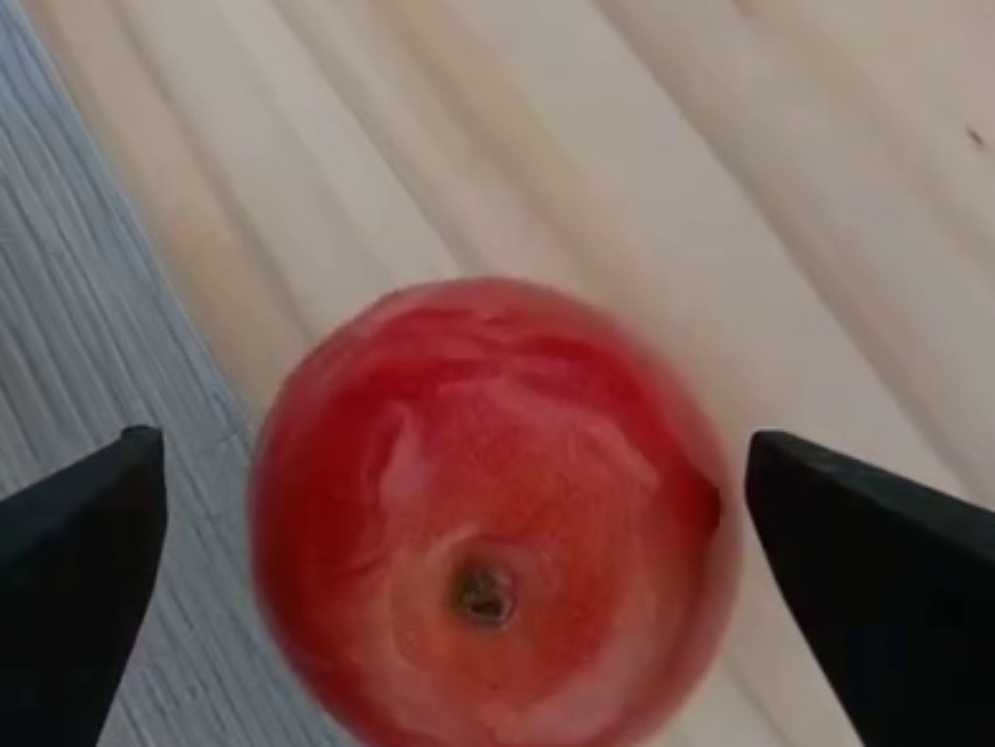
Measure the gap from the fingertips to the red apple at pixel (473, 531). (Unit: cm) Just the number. 0.9
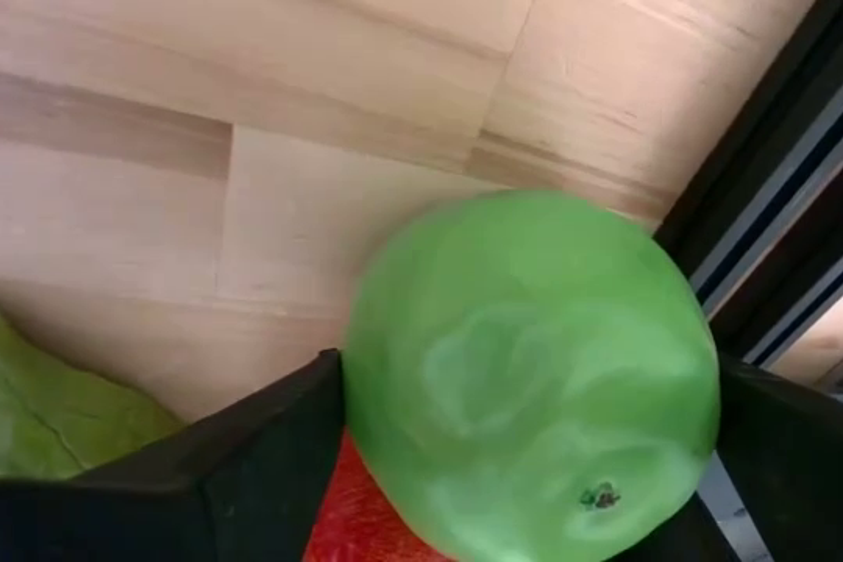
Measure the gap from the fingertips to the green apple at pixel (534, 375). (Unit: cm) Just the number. 3.4
